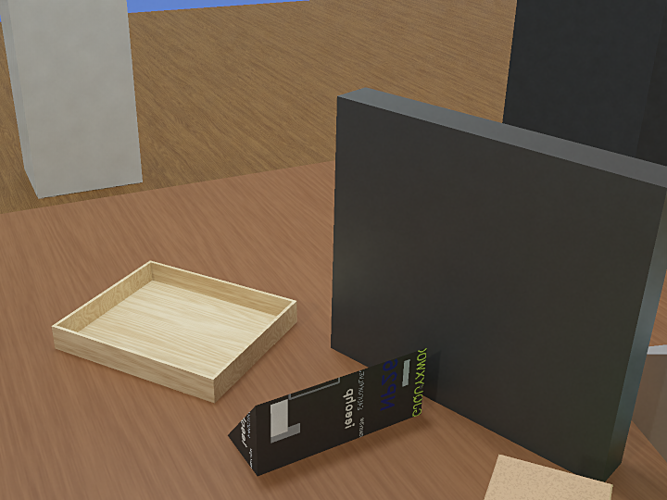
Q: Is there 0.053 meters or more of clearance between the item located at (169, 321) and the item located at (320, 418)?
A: no
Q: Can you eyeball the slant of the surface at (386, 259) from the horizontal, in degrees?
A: 90°
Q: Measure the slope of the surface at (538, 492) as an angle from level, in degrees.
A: 0°
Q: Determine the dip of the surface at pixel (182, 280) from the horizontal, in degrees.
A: 90°
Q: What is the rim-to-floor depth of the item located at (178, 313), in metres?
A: 0.017 meters
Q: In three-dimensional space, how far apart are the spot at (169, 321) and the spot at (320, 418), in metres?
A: 0.188 meters
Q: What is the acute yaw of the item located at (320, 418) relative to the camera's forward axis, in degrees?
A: 58°
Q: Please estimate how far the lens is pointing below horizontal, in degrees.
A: 27°
